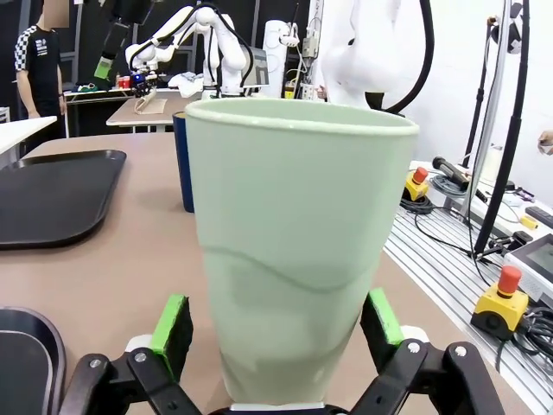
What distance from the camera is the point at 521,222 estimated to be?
28.07 inches

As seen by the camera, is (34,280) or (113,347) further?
(34,280)

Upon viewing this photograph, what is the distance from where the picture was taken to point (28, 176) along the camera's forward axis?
421 mm

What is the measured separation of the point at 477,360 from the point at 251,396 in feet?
0.331

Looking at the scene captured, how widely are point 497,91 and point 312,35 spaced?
13.985 ft

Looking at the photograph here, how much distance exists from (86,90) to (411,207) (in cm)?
422.5

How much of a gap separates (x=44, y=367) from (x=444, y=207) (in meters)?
0.973

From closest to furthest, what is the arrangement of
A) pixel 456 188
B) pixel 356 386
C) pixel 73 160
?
pixel 356 386
pixel 73 160
pixel 456 188

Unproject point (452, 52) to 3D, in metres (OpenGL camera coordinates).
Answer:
(1.694, 1.540, -2.398)

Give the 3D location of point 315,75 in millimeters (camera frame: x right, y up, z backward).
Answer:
(571, 1971, -4202)

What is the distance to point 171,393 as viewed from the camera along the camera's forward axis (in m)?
0.075

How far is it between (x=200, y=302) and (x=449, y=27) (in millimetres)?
3349

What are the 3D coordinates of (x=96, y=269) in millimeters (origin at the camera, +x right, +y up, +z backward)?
(-162, -51, -247)

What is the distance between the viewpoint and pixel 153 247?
0.292 metres

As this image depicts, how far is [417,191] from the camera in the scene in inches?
32.57

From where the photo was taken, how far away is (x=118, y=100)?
3.590 meters

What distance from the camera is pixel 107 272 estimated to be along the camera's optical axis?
0.807 ft

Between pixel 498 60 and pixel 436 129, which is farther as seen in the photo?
pixel 436 129

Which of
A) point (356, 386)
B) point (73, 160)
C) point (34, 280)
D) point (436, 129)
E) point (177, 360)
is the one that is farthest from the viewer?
point (436, 129)

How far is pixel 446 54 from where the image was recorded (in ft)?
8.129

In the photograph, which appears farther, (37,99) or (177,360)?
(37,99)

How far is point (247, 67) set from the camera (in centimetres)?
172.2

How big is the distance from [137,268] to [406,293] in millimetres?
245
